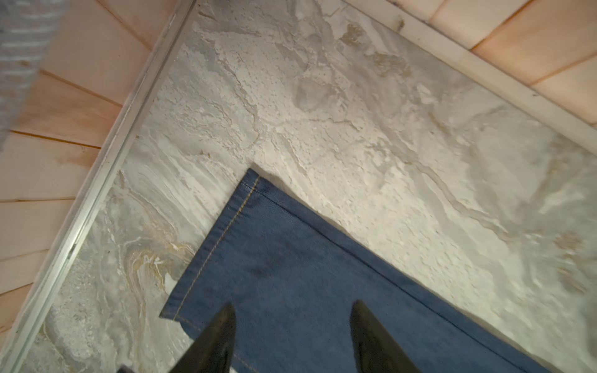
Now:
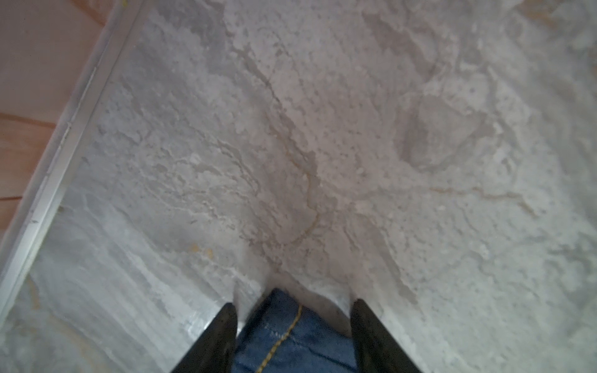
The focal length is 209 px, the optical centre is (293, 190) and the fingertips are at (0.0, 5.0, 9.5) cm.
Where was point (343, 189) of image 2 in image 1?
[270, 121]
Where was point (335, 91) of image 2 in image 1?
[264, 77]
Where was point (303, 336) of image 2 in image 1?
[261, 189]
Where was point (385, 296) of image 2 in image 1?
[292, 172]
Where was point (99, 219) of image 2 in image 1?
[156, 141]
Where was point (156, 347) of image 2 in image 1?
[182, 205]
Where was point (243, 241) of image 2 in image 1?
[224, 148]
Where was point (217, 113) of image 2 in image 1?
[211, 88]
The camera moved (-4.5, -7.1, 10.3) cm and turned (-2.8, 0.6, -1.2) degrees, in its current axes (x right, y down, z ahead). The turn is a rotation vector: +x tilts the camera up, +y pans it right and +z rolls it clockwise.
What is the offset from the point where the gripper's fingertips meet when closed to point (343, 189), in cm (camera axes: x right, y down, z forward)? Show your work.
In image 1: (270, 121)
Lens distortion: small, but non-square pixels can throw off triangulation
Depth by eye ≈ 9.2 cm
Right of the camera = (x - centre x) * depth / focal length = (343 - 293) * 9.2 / 209 = 2.2 cm
Down from the camera = (y - centre y) * depth / focal length = (189 - 190) * 9.2 / 209 = 0.0 cm
From the fingertips = (right, down, depth) - fingertips = (2.2, 0.0, 9.2) - (0.0, 5.0, 9.5) = (2.2, -5.0, -0.3) cm
Would closing now pinch that exact spot? no
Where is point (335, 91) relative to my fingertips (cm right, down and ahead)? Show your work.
In image 1: (264, 77)
Lens distortion: small
Without the rotation = (264, 77) rotated by (2.8, -0.6, 1.2) degrees = (263, 63)
Shift in x = 263 - 335 = -72 px
Pixels from centre = 263 - 293 = -30 px
Depth = (focal length * move right - pixels from centre * move ahead) / shift = (209 * (-4.5) - (-30) * 10.3) / (-72) = (-940.5 - (-309)) / (-72) = -631.5 / (-72) = 8.8 cm
Right of the camera ≈ 1.8 cm
Down from the camera ≈ -3.9 cm
From the fingertips = (right, down, depth) - fingertips = (1.8, -3.9, 8.8) - (0.0, 5.0, 9.5) = (1.8, -8.9, -0.7) cm
Would closing now pinch that exact spot? no
